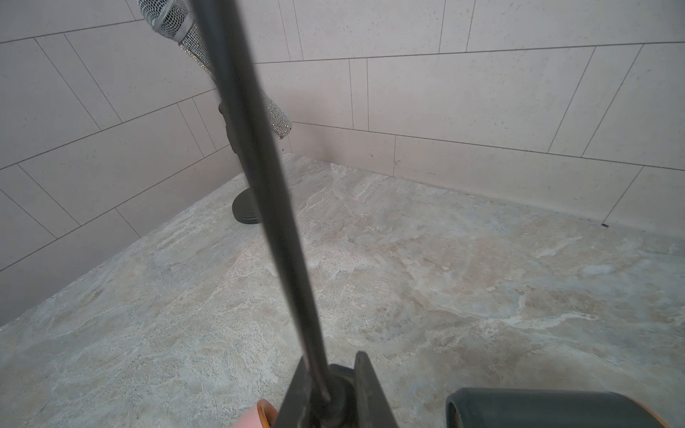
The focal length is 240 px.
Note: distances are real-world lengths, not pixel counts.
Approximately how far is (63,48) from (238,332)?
53.7 centimetres

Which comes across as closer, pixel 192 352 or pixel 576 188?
pixel 192 352

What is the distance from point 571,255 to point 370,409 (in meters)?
0.389

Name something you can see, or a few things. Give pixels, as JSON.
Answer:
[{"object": "cord", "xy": [267, 177]}]

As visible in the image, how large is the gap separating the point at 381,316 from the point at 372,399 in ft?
0.771

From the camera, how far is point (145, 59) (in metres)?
0.491

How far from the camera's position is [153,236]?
0.487 meters

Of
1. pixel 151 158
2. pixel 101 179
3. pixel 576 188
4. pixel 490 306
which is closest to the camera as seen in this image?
pixel 490 306

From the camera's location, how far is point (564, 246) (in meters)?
0.322

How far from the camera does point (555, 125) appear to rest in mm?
337

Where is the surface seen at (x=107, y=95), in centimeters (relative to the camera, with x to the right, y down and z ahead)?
(-43.1, -23.7, 46.1)

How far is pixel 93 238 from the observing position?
494mm

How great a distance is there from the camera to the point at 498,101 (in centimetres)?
35.8

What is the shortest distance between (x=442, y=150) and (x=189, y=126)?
57.9cm

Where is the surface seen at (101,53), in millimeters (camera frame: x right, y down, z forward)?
(-423, -300, 442)

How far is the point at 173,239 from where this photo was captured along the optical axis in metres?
0.468

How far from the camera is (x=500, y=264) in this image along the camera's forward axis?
31.6cm

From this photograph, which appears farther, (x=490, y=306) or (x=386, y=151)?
(x=386, y=151)
